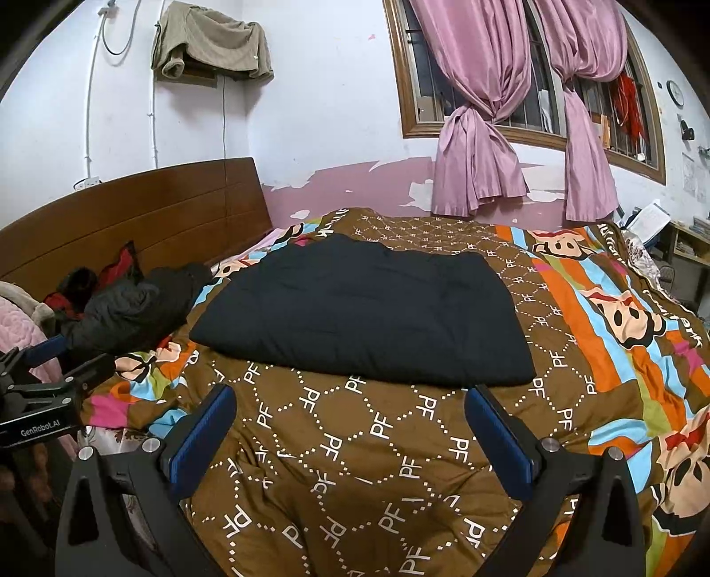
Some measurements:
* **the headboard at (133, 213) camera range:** 27.6in.
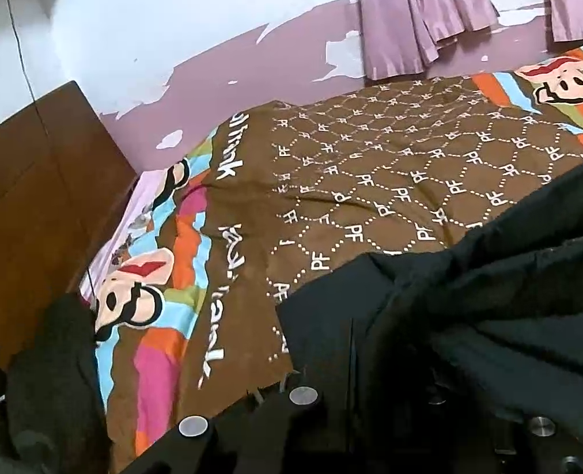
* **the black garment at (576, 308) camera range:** 4.2in.
